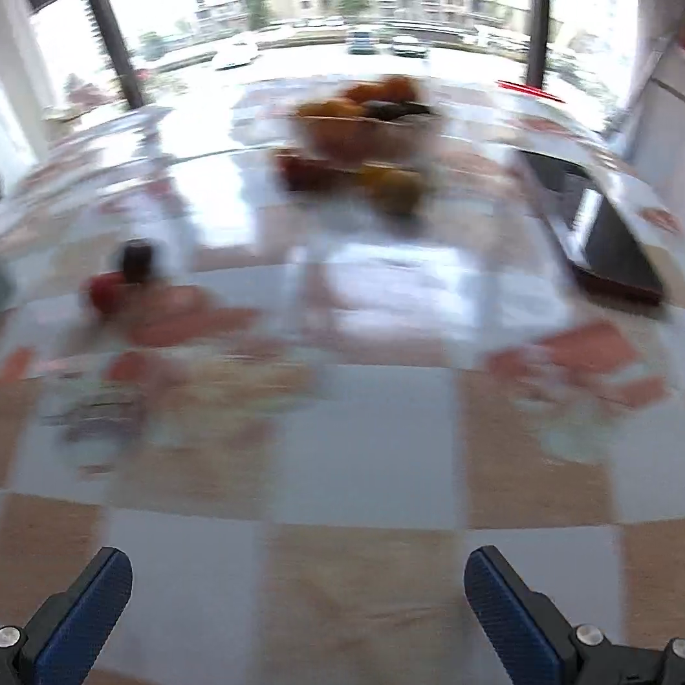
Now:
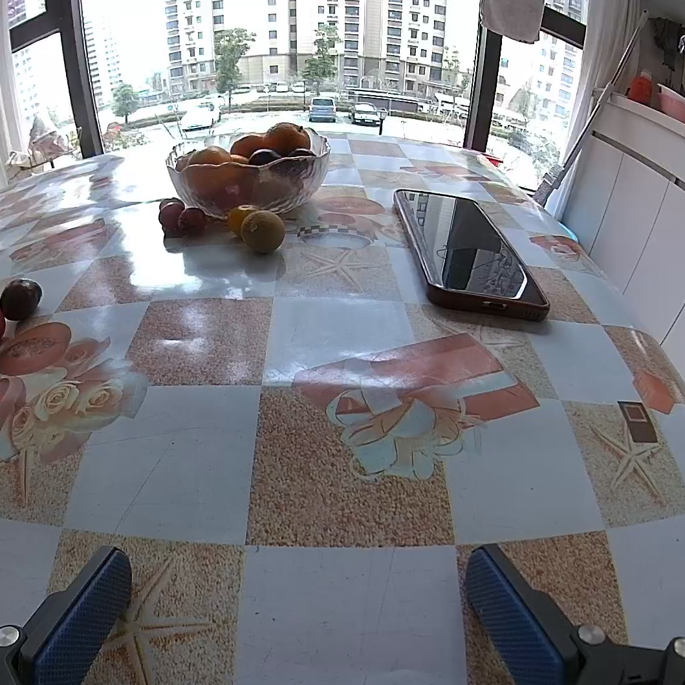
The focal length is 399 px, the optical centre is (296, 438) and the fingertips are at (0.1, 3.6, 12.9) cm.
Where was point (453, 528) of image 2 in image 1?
[617, 510]
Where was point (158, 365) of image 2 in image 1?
[339, 340]
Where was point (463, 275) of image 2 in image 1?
[595, 253]
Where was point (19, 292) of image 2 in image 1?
[142, 252]
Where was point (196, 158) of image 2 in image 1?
[310, 110]
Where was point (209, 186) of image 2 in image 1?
[330, 138]
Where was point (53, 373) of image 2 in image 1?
[204, 345]
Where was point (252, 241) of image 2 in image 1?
[396, 202]
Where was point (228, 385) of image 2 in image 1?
[419, 365]
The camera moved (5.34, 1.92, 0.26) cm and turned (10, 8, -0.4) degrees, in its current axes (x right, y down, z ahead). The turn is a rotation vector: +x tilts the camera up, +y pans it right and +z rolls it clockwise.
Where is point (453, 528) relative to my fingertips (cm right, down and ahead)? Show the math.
Same point in image 1: (617, 510)
Lens distortion: too large to triangulate
Depth: about 11.9 cm
Right of the camera: about 5.1 cm
Down from the camera: about 2.9 cm
Offset = (right, down, depth) - fingertips = (5.1, 2.9, 11.9) - (0.1, 3.6, 12.9) = (5.0, -0.7, -1.0) cm
Would closing now pinch that exact spot? maybe
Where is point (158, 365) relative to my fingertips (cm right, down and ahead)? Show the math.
Same point in image 1: (339, 340)
Lens distortion: small
Corrected for the turn = (339, 340) rotated by (-10, -8, 0.4) degrees = (283, 412)
Parallax in x = 283 - 158 = 125 px
Pixels from centre = 283 - 296 = -13 px
Depth = (focal length * move right - pixels from centre * move ahead) / parallax = (399 * 5.34 - (-13) * 0.26) / 125 = (2130.66 - (-3.38)) / 125 = 2134.04 / 125 = 17.1 cm
Right of the camera: about -6.2 cm
Down from the camera: about -3.3 cm
Offset = (right, down, depth) - fingertips = (-6.2, -3.3, 17.1) - (0.1, 3.6, 12.9) = (-6.3, -6.9, 4.2) cm
Would closing now pinch that exact spot? no
